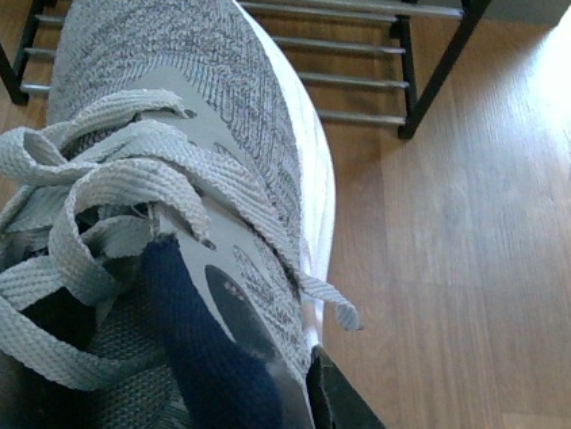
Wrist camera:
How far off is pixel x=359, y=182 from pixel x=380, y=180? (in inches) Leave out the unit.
1.0
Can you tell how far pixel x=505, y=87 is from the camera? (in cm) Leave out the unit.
74.5
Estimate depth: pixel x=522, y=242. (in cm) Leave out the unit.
64.5
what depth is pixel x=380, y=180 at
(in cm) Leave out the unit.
66.1
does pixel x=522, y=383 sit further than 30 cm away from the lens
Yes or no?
Yes
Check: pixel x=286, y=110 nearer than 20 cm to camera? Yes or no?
Yes
